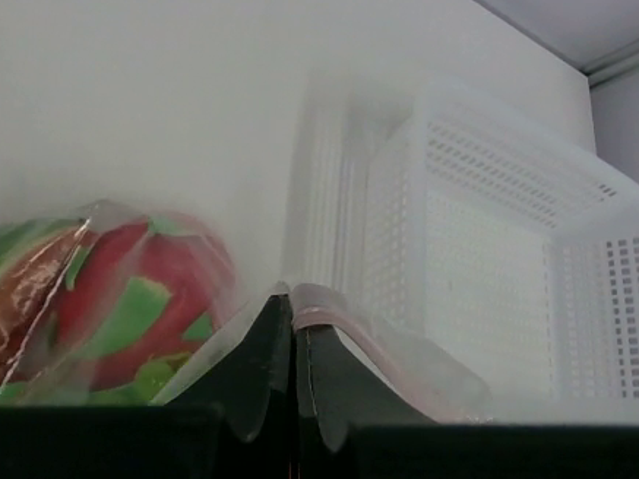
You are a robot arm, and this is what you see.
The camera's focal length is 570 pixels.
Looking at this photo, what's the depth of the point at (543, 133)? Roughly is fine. approx. 52 centimeters
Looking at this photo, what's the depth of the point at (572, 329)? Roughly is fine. approx. 62 centimeters
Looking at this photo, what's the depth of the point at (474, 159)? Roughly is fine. approx. 54 centimeters
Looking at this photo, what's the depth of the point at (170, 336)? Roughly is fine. approx. 32 centimeters
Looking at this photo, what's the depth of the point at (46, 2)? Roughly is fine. approx. 38 centimeters
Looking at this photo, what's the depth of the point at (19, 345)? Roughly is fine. approx. 27 centimeters
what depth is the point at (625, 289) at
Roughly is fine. approx. 60 centimeters
